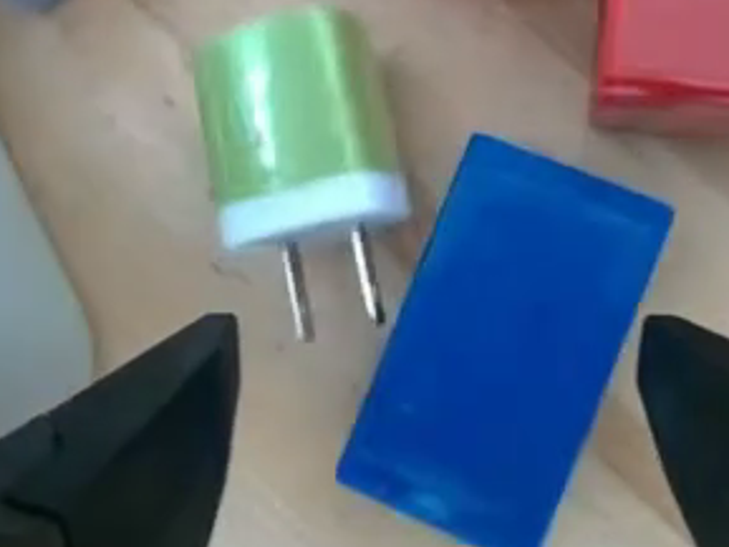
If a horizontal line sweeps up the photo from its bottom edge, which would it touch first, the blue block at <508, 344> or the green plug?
the blue block
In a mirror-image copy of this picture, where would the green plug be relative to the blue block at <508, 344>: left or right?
right
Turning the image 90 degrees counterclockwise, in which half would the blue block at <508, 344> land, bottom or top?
top
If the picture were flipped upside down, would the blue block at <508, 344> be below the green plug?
no
